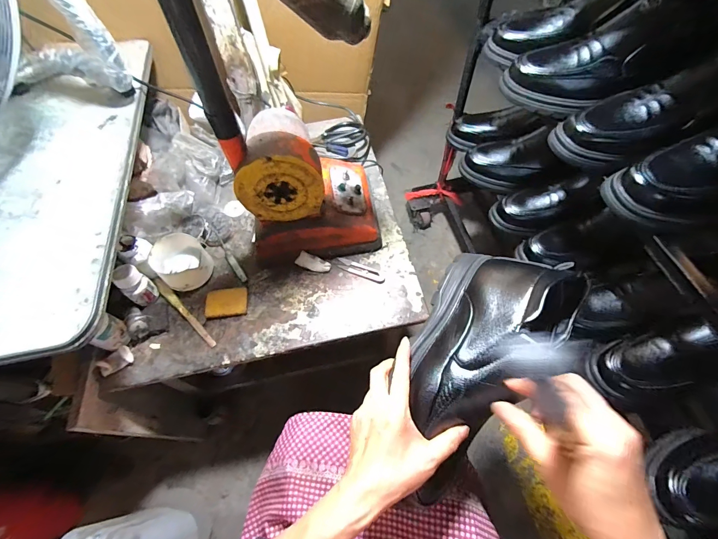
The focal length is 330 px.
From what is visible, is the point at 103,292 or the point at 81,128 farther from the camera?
the point at 81,128

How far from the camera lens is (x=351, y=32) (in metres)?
0.37

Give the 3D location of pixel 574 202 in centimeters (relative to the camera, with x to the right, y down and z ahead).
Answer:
(39.7, -12.4, 60.9)

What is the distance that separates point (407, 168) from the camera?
1327mm

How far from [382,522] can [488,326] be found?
0.830ft

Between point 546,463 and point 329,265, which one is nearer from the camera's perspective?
point 546,463

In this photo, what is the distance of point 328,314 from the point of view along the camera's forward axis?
1.912 ft

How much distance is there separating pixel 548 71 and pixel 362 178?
0.34m

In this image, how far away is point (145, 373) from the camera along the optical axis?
53.5cm

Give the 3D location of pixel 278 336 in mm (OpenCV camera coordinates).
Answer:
(-137, 114, 563)

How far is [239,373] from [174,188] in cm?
47.0

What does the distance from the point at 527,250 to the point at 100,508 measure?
113.8 centimetres

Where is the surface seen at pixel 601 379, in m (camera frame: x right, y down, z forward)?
(0.377, 0.170, 0.512)

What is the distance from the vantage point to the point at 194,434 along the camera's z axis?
0.79 meters

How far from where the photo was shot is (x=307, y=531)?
28.0 cm

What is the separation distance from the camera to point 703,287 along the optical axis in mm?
377

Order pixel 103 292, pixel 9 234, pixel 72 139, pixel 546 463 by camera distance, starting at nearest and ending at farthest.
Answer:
1. pixel 546 463
2. pixel 103 292
3. pixel 9 234
4. pixel 72 139

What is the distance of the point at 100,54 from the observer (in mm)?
495

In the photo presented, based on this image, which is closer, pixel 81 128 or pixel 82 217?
pixel 82 217

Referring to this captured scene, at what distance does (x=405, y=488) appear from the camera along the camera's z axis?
0.927 feet

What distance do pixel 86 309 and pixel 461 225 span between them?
908 mm

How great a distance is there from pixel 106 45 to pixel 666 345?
94.8 cm

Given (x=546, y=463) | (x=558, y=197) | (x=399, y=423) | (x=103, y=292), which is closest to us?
(x=546, y=463)
